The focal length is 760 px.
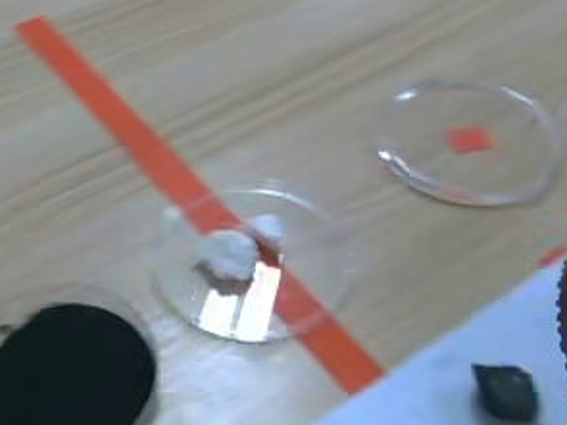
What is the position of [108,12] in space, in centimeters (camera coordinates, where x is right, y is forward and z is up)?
(-11.4, 48.7, 13.0)

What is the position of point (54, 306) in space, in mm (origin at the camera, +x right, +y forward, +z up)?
(-102, 327, -42)

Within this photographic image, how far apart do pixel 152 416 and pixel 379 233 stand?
0.469 ft

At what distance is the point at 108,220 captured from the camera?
0.368m

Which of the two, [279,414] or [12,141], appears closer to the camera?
[279,414]

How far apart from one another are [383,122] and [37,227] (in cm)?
19.5

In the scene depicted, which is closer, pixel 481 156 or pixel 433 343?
pixel 433 343

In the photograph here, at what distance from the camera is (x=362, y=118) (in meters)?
0.429

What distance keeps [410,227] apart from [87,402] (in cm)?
17.5

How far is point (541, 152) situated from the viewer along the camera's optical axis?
419 mm

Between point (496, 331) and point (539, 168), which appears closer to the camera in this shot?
point (496, 331)

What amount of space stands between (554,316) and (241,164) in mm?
165

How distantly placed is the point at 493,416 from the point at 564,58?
0.253m

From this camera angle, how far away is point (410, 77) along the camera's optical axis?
1.494ft

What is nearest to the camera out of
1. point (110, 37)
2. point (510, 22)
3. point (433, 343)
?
point (433, 343)

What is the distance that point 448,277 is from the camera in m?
0.358

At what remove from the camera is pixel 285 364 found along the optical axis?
0.320 meters

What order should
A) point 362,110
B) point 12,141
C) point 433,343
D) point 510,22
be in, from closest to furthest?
point 433,343 → point 12,141 → point 362,110 → point 510,22

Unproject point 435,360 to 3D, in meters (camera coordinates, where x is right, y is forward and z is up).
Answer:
(0.063, 0.326, -0.062)

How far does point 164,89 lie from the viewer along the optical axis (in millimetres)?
437

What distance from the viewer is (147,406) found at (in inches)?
11.65

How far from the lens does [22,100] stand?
0.424 meters

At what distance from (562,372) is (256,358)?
12.6 cm
